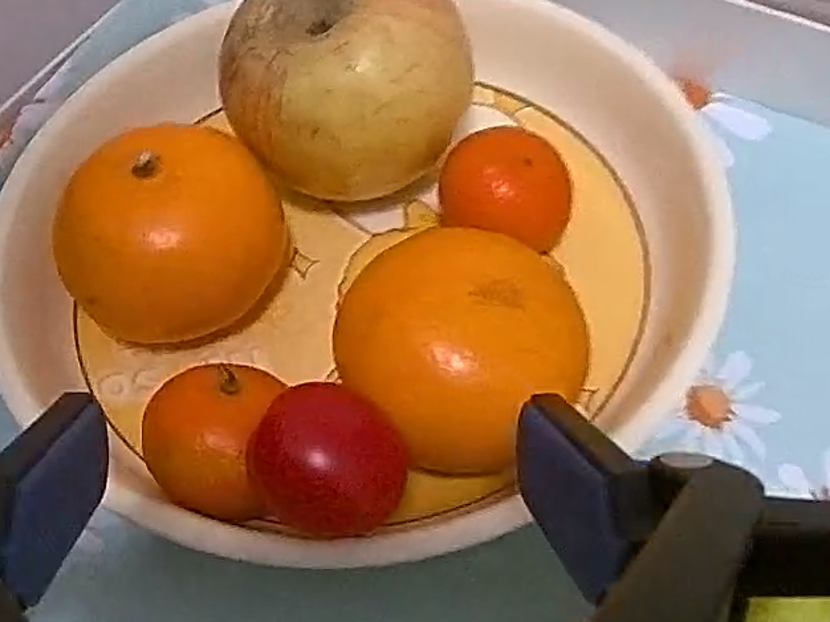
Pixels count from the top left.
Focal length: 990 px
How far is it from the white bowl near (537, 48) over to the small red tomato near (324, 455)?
about 16.2 cm

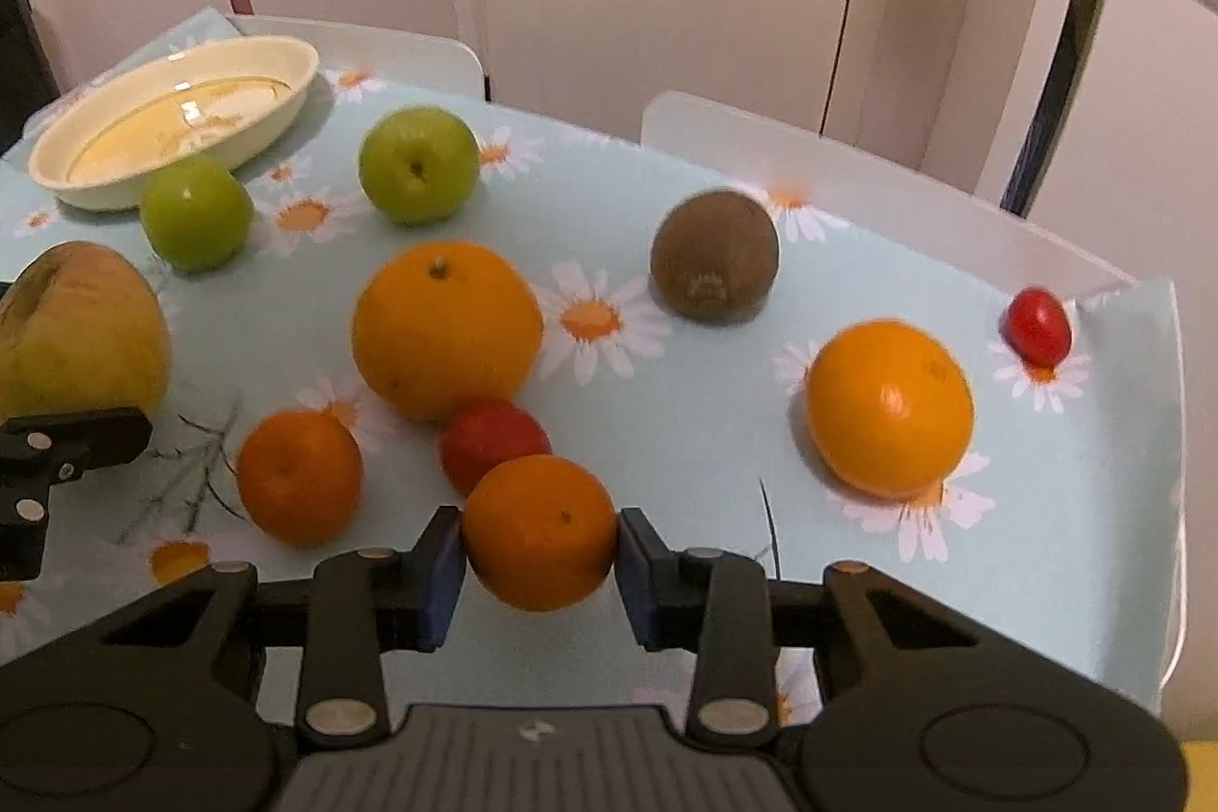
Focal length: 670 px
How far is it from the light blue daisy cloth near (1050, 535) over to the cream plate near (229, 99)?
about 51.1 cm

